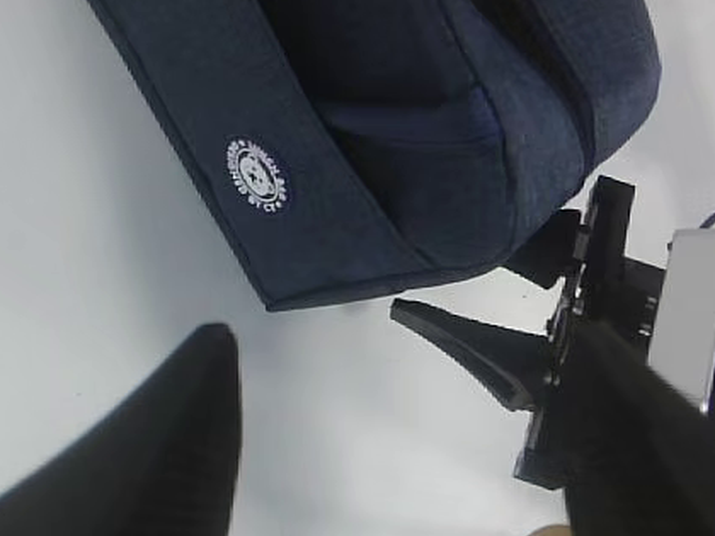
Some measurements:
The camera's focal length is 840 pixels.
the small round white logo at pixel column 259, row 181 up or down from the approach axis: down
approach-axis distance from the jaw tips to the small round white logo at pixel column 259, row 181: 22 cm
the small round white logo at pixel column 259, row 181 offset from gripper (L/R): left by 6 cm
